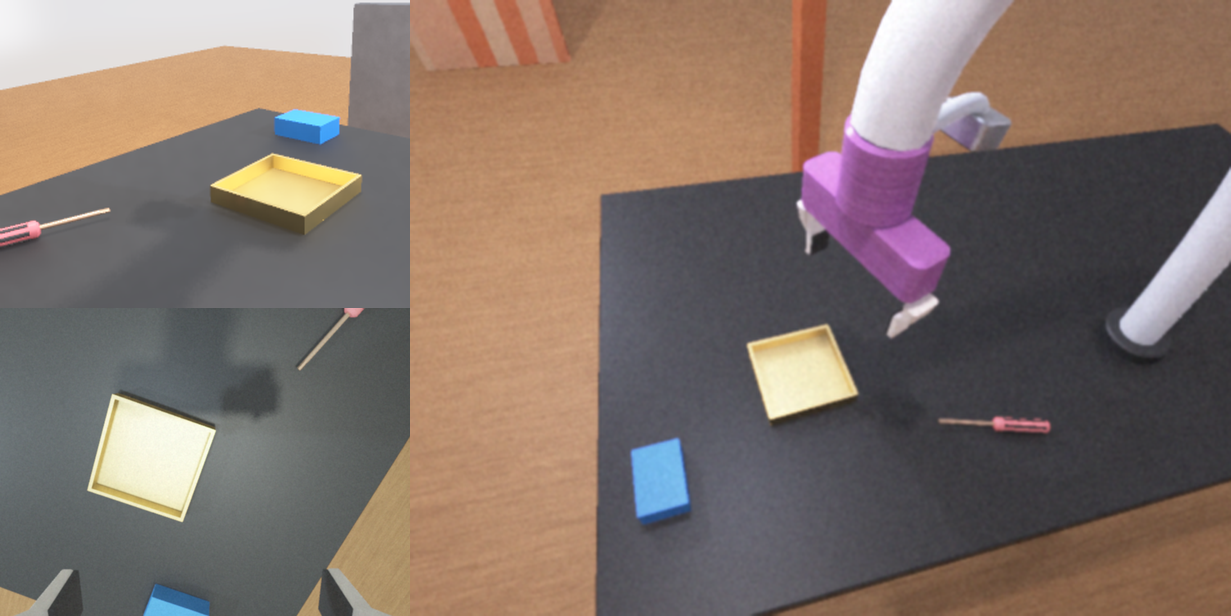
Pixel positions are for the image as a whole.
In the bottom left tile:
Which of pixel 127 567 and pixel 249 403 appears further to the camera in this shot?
pixel 127 567

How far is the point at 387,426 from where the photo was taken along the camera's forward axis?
0.348 meters

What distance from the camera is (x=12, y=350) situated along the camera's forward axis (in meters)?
0.339

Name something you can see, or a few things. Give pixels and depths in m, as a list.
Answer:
- block (175, 605): 0.391 m
- tray (149, 456): 0.363 m
- screwdriver (350, 312): 0.306 m

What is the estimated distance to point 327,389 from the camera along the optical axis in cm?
33.9

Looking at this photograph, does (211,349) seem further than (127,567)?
No

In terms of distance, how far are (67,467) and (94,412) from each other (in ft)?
0.244

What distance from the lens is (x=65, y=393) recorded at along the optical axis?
34.9 cm

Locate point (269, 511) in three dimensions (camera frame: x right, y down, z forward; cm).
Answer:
(7.7, 5.9, 38.0)

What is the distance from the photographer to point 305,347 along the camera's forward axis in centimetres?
32.8

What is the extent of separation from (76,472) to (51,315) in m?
0.170

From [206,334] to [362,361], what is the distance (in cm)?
16.2

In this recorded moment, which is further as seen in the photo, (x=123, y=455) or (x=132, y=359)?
(x=123, y=455)

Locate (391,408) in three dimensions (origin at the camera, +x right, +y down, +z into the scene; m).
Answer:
(0.199, -0.057, 0.342)

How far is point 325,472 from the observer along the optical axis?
364mm

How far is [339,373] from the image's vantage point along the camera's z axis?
0.334 m

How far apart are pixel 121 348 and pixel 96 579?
0.288 m

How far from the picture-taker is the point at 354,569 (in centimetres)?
124.7
